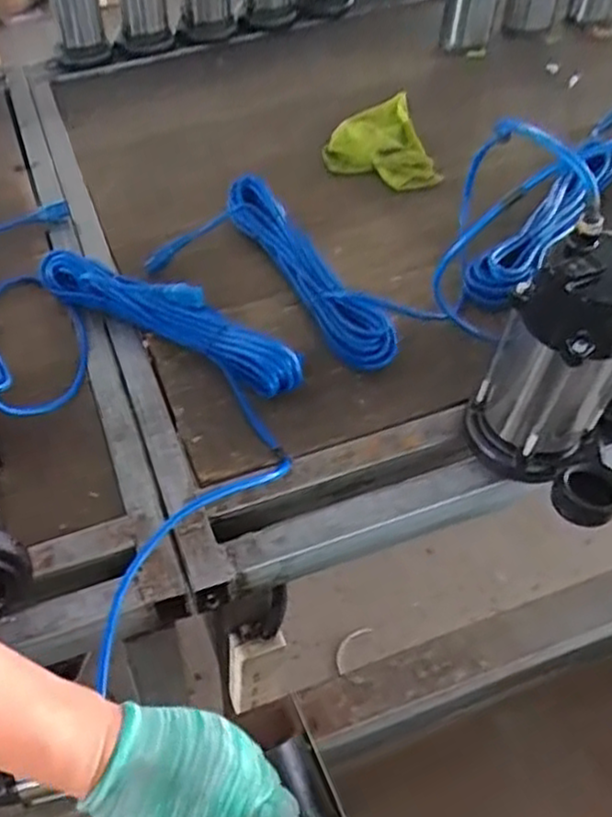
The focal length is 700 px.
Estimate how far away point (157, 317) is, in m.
0.825
